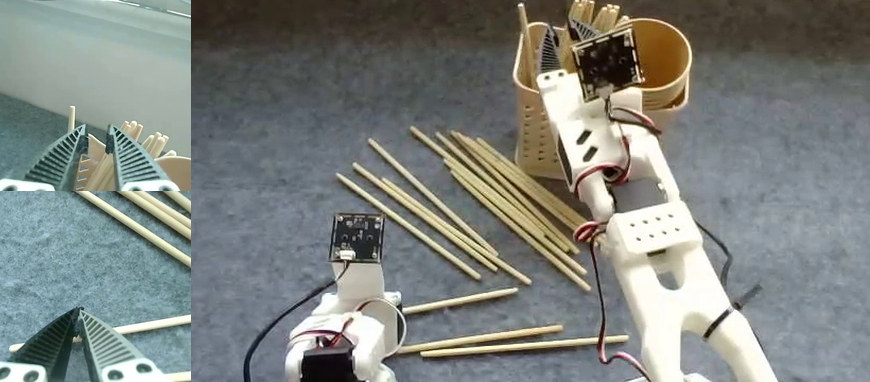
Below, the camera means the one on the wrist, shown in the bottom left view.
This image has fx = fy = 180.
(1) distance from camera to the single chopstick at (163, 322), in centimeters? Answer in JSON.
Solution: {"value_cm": 13}
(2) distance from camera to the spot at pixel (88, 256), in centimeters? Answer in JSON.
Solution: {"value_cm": 14}
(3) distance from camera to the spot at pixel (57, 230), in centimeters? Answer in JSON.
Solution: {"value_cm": 14}
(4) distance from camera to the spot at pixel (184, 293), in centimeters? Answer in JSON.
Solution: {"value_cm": 13}
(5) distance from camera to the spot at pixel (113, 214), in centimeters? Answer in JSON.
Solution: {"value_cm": 14}
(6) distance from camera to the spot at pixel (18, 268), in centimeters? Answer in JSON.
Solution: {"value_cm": 14}
